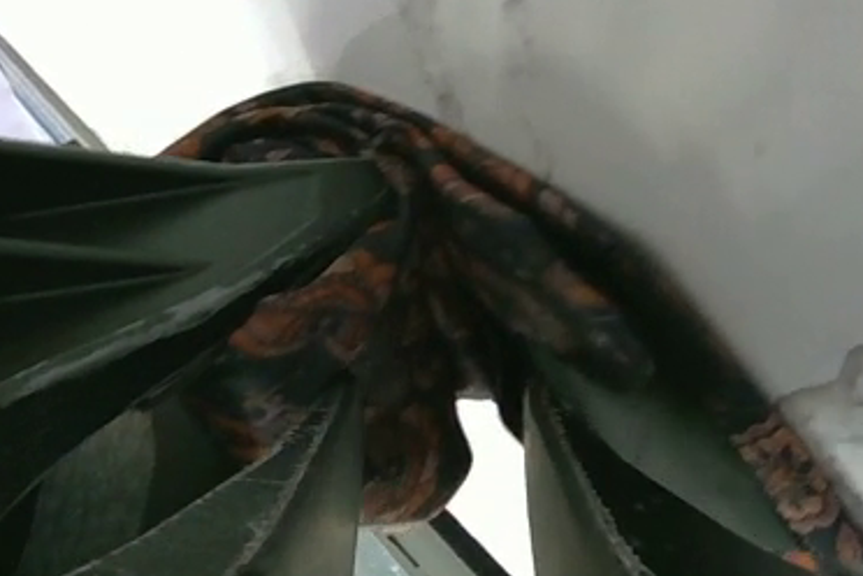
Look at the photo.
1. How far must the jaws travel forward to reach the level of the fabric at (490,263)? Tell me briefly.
The fabric is 0.4 inches ahead.
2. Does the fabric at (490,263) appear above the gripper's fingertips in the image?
Yes.
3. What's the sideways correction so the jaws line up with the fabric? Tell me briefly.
About 0.3 inches right.
